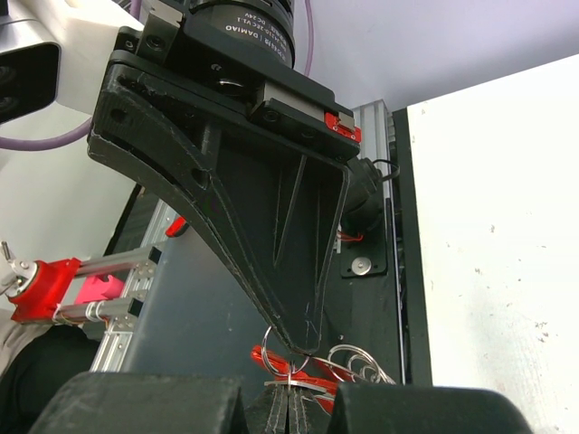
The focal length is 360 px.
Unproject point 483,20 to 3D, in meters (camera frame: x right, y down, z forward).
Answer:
(0.327, -0.326, 0.587)

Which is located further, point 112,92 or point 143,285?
point 143,285

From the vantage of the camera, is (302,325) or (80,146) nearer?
(302,325)

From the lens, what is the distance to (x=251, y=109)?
0.413 feet

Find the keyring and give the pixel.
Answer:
[303,371]

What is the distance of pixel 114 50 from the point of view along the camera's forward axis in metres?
0.109

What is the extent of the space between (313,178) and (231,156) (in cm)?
3.7

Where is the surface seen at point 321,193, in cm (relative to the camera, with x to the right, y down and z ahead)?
(1.4, -1.0, 15.0)

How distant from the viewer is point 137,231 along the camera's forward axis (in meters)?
1.982

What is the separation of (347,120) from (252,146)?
1.57 inches

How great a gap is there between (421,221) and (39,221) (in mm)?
1813

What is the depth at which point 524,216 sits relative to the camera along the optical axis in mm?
433

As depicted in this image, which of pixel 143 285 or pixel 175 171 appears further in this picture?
pixel 143 285

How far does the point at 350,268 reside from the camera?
50.7 centimetres

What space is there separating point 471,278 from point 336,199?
0.354 metres

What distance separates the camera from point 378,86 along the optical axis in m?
0.689

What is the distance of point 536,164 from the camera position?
462 millimetres

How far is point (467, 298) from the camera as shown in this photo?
41.5cm
